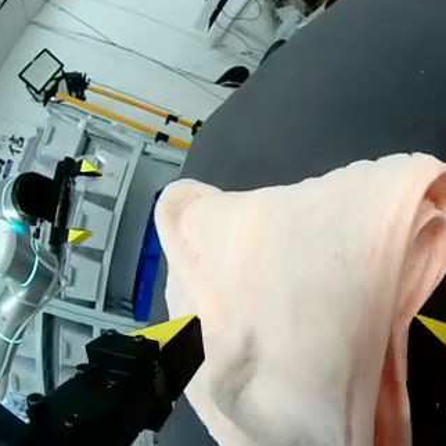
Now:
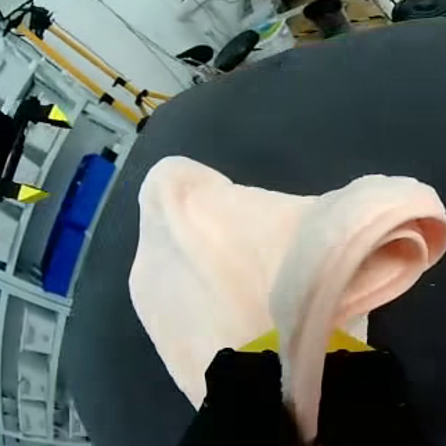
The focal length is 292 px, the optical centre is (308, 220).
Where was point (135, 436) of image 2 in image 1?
[182, 433]
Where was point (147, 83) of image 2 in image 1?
[199, 114]
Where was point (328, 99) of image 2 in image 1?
[295, 88]
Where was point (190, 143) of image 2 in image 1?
[208, 163]
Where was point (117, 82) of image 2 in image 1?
[168, 119]
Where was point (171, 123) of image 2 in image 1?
[202, 148]
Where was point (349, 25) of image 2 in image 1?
hidden
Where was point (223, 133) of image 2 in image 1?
[230, 147]
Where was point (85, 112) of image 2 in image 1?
[146, 153]
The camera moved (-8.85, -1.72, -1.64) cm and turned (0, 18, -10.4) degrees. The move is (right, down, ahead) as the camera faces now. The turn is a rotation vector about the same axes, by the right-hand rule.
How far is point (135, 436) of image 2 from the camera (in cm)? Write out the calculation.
Same point in image 1: (182, 433)
Lens distortion: too large to triangulate
Estimated depth ≈ 22.8 cm
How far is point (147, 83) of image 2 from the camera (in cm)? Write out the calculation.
Same point in image 1: (199, 114)
Lens distortion: too large to triangulate
Estimated depth ≈ 181.6 cm
